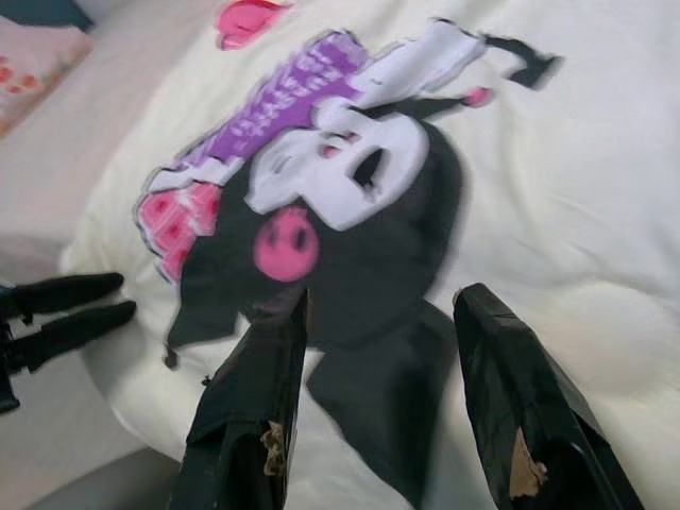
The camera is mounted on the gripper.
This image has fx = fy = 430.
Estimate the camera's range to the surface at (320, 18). Around 28.1 cm.
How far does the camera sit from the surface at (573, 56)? Estimated at 16.6 cm.
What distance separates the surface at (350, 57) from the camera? The surface at (350, 57) sits about 24.4 cm away.
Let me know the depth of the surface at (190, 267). The depth is 25.2 cm.
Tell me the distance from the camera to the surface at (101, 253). Around 33.1 cm.
